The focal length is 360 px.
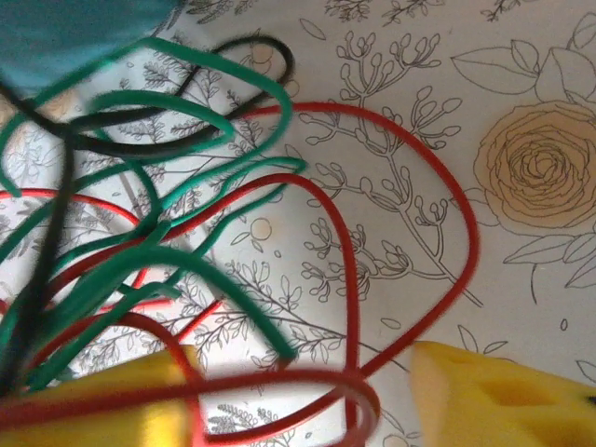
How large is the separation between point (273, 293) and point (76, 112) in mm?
136

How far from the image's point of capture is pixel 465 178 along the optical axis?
11.6cm

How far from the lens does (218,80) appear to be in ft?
0.491

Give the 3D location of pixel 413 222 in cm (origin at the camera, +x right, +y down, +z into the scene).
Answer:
(3.7, 0.0, 12.1)

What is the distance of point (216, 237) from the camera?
0.149 meters

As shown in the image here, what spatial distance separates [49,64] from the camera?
0.166 m

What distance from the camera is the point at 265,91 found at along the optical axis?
0.464 ft

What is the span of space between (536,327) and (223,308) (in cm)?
10.9

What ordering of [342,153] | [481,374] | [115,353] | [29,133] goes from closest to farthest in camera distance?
[481,374] < [342,153] < [115,353] < [29,133]

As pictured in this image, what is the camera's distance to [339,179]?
5.15 inches

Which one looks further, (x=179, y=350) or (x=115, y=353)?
(x=115, y=353)

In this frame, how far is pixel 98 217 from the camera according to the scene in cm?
17.3

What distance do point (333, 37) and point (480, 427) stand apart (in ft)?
0.414

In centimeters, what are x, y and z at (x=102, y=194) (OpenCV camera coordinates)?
(-9.4, -1.4, 17.2)

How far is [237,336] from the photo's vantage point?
145 millimetres

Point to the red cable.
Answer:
[472,228]

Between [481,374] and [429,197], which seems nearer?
[481,374]

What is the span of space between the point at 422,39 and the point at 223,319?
0.127 meters

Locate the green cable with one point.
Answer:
(214, 280)
